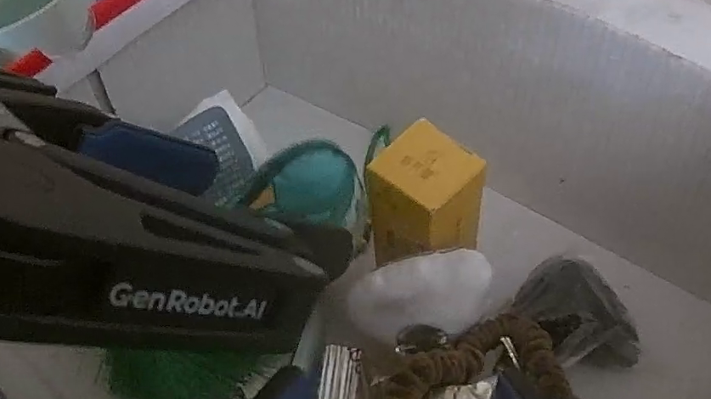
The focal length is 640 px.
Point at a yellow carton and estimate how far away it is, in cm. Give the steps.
Position in the image: (425, 187)
Edge pixels: (419, 121), (435, 250)
Size in pixels = √((435 − 419)² + (250 − 121)²) = 130 px
Real size ≈ 4.7 cm
Distance = focal length × real size ÷ size in pixels = 640 × 4.7 ÷ 130 = 23.1 cm
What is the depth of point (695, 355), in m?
0.249
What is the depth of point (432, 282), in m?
0.216
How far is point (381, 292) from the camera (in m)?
0.219
